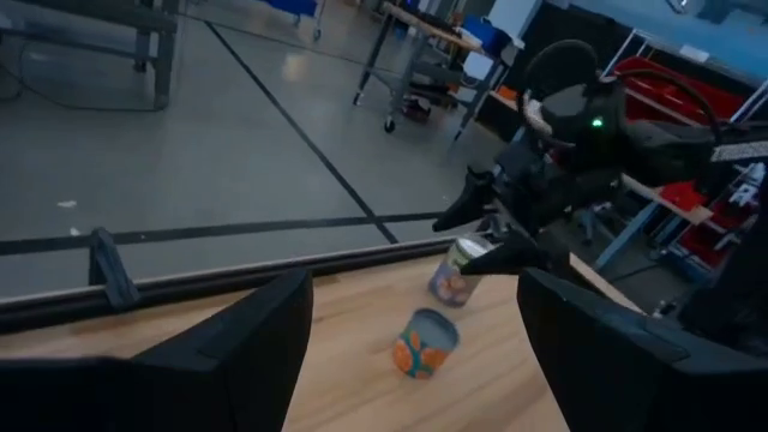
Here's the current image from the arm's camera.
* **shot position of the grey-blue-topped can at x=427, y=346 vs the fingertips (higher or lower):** lower
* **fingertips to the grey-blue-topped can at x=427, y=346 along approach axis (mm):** 271
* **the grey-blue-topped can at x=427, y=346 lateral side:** right
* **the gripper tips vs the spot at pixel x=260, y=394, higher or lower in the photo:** higher
